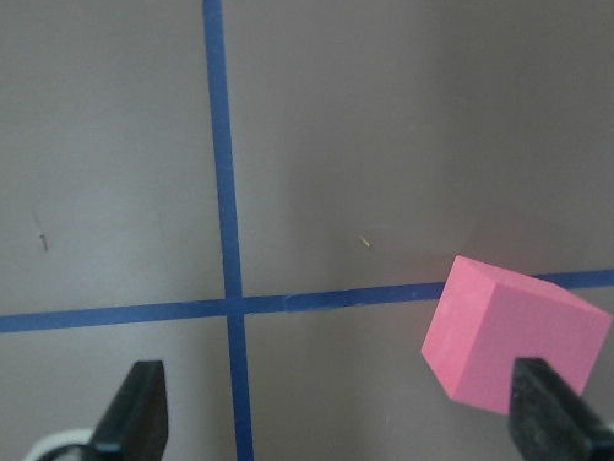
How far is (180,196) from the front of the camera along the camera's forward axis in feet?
1.02

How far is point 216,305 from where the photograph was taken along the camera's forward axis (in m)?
0.32

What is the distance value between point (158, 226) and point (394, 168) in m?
0.13

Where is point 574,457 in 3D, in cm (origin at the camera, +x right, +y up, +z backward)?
(5.2, -4.4, -11.1)

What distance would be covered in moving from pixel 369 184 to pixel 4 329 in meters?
0.22

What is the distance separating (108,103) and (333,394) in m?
0.20

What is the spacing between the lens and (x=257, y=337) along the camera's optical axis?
1.067 ft

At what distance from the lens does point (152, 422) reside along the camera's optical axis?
0.428 ft

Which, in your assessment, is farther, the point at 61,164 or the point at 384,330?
the point at 384,330

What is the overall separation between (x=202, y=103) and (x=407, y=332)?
171 millimetres

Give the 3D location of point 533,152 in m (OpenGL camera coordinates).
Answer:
(0.124, 0.042, -0.316)

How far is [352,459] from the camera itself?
33.9 cm

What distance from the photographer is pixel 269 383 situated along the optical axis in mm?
330

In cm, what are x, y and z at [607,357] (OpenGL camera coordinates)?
(17.5, -7.4, -33.5)

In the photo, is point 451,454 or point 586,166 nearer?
point 586,166

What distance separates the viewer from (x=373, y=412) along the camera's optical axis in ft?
1.10

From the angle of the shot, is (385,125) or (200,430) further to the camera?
(200,430)

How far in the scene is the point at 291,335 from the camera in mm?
326

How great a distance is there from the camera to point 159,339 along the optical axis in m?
0.32

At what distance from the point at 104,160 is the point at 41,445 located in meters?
0.17

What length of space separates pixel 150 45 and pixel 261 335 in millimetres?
168
